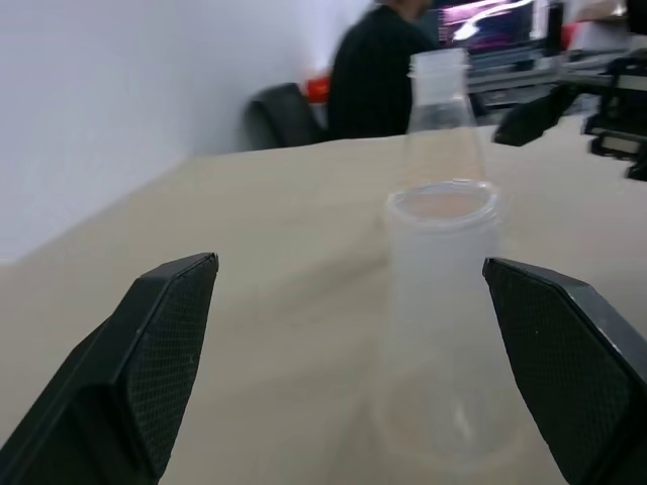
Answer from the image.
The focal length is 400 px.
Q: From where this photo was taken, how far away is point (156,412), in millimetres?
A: 65 mm
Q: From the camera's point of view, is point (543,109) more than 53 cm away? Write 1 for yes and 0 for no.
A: 0
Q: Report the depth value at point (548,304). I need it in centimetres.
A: 7.4 cm
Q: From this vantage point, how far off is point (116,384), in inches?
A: 2.2 in
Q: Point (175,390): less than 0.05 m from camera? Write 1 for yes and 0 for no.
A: 0
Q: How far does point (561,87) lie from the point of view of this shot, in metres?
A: 0.235 m
